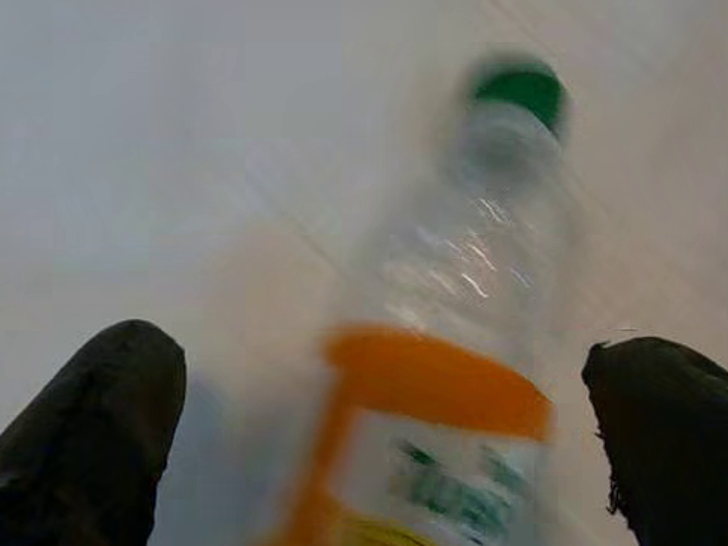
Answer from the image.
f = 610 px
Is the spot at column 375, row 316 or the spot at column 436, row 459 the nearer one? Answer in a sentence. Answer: The spot at column 436, row 459 is in front.
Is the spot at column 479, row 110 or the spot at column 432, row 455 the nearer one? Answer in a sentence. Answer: The spot at column 432, row 455 is in front.
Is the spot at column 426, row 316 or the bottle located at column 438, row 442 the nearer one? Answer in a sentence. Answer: The bottle located at column 438, row 442 is in front.
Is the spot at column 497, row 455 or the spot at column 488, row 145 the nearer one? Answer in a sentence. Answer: The spot at column 497, row 455 is in front.
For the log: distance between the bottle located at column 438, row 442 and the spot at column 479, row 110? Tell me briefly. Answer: About 0.094 m.
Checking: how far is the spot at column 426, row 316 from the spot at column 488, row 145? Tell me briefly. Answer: ~0.051 m
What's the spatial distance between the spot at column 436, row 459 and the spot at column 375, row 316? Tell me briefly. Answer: Estimated: 0.044 m.
